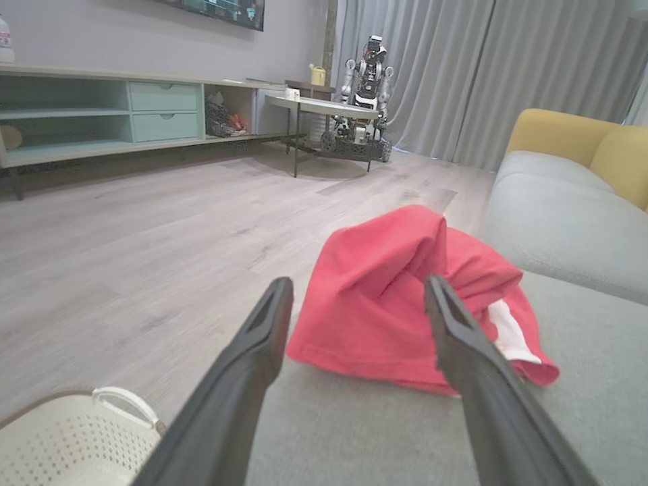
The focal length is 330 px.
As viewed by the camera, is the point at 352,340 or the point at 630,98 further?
the point at 630,98

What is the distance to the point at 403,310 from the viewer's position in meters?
0.271

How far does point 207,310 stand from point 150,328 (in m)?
0.142

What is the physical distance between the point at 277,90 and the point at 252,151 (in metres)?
0.615

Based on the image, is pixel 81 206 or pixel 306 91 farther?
pixel 306 91

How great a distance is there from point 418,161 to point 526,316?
10.524 feet

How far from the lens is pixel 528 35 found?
296.8cm

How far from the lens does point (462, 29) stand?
3230 mm

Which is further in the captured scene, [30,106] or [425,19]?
[425,19]

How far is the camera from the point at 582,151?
7.544 ft

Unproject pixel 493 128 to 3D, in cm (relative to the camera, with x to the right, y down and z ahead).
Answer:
(177.6, -120.7, 334.3)

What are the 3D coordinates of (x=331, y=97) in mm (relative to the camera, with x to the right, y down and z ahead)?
(75, -1391, 3217)

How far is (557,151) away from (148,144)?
2795 mm

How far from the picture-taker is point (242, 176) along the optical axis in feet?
6.915

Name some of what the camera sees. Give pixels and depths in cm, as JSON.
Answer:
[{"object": "small table", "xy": [322, 104], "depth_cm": 211.4}]

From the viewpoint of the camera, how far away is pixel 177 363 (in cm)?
76.3

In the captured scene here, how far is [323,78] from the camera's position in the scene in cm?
303.8

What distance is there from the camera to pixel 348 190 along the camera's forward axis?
2104mm
